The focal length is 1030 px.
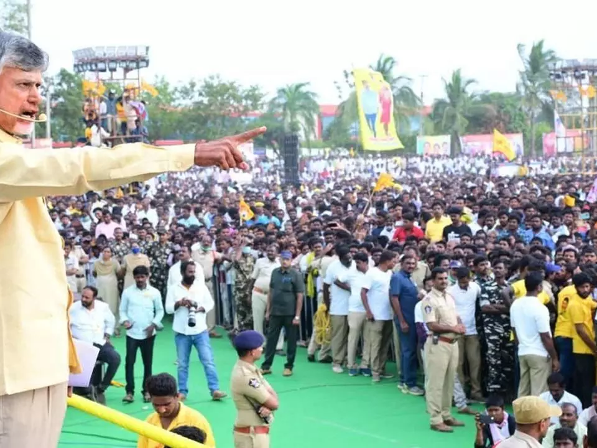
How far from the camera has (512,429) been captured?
7.58 meters

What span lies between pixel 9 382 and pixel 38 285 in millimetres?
205

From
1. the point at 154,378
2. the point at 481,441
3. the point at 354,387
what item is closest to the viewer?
the point at 154,378

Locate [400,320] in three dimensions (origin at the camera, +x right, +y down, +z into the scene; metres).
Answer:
(1.05, 0.99, 10.59)

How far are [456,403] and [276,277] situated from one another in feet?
8.73

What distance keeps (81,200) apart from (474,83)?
40845 mm

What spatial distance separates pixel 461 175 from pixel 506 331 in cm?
3216

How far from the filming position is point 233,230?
1639cm

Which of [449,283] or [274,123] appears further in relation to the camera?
[274,123]

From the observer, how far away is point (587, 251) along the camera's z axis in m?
10.7

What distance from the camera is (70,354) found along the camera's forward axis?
91.9 inches

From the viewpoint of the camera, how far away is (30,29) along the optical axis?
1208 centimetres

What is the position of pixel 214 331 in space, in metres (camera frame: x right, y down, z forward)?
(-1.19, 1.52, 14.56)

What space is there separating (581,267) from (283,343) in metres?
4.64

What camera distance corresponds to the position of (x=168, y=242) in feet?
50.6

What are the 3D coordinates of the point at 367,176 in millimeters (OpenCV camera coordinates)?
(2827, -1940, 41920)

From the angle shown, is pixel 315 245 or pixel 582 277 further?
pixel 315 245

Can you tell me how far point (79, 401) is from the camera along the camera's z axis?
274 cm

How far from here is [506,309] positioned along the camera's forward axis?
9689mm

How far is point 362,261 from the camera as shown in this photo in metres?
11.2

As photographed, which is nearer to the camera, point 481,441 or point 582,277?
point 481,441

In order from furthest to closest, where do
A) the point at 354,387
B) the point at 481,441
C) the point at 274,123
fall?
the point at 274,123
the point at 354,387
the point at 481,441

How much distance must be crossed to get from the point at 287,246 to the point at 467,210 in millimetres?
5544
